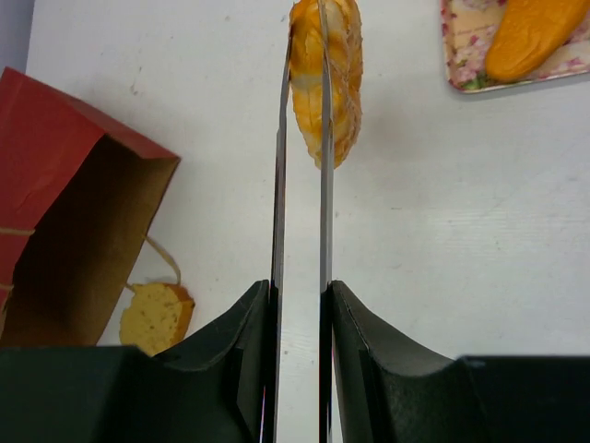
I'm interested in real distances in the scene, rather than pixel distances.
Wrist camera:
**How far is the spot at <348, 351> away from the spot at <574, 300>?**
30.0cm

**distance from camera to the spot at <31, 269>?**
59.3cm

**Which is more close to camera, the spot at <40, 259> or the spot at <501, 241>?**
The spot at <501, 241>

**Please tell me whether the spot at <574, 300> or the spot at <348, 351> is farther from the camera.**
The spot at <574, 300>

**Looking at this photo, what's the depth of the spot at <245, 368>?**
7.4cm

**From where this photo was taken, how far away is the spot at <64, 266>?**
56.2cm

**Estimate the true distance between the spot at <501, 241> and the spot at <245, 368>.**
31.4cm

